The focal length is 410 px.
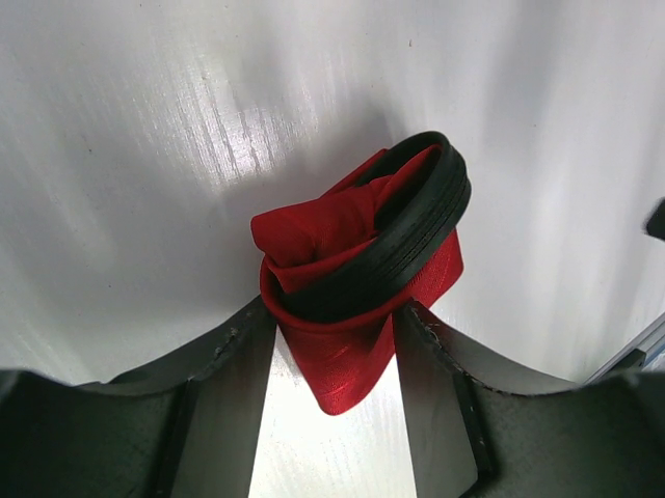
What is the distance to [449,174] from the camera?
0.438 ft

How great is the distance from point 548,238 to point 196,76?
0.224 metres

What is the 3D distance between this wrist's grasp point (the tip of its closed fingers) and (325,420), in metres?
0.087

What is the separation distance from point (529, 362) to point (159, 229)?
0.285 m

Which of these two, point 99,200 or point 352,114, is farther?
point 352,114

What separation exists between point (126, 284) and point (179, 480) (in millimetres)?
73

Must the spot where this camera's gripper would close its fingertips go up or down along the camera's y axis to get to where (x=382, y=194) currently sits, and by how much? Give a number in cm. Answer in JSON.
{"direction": "up", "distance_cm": 3.6}

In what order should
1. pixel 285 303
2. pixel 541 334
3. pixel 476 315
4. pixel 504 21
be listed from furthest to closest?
pixel 541 334 → pixel 476 315 → pixel 504 21 → pixel 285 303

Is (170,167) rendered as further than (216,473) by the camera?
Yes

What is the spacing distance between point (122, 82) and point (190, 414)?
0.087 metres

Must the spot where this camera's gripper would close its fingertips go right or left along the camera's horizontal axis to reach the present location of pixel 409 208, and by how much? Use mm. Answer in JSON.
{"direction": "right", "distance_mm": 26}

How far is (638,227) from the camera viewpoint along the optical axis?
32.6 centimetres

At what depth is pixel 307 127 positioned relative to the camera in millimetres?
139

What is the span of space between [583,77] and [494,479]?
0.744 feet

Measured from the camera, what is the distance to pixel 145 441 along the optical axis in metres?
0.055

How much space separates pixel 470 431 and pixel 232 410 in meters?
0.054

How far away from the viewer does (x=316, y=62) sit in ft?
0.437

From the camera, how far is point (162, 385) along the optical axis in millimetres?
69

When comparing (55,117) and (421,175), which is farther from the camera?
(421,175)

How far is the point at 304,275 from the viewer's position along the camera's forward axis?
0.415 ft

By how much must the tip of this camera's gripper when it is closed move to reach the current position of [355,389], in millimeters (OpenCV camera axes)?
(10, 38, 8)

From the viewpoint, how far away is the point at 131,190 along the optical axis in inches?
4.59

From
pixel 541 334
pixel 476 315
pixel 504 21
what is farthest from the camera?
pixel 541 334

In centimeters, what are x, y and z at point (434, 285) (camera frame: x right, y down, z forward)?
(3.8, 1.5, 15.4)

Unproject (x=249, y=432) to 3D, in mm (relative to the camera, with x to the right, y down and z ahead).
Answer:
(-23, 51, 111)

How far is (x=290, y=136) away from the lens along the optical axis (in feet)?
0.450

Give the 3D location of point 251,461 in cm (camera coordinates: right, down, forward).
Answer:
(-2.4, 6.2, 11.5)
